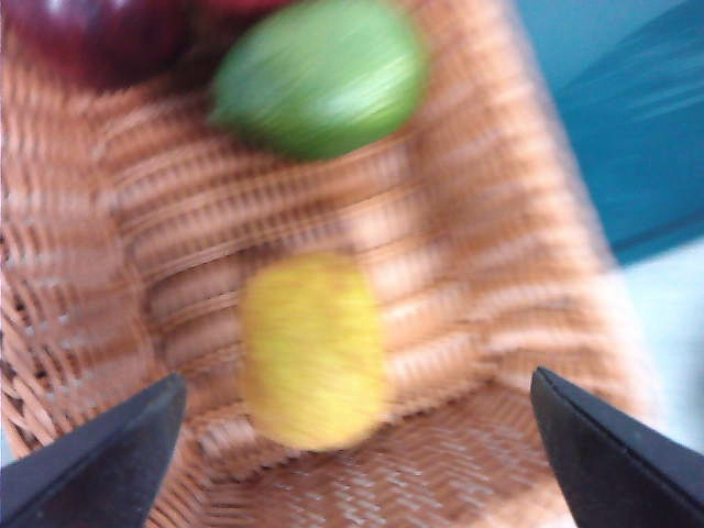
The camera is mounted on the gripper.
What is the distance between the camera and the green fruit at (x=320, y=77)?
17.9 centimeters or so.
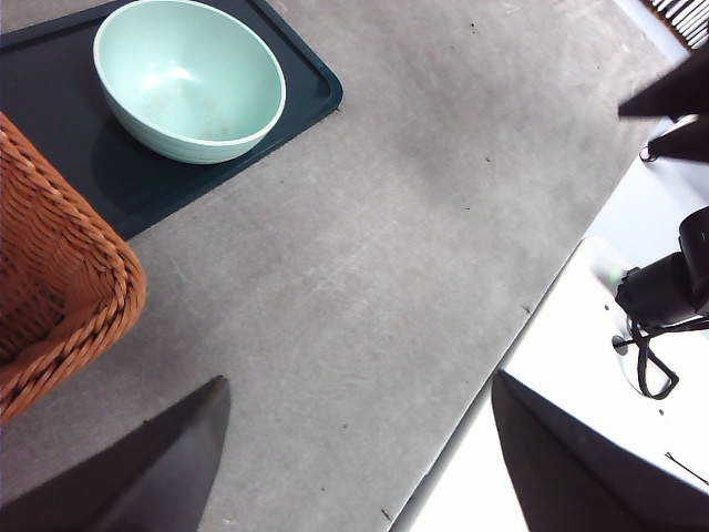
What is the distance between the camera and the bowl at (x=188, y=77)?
39.1 centimeters or so.
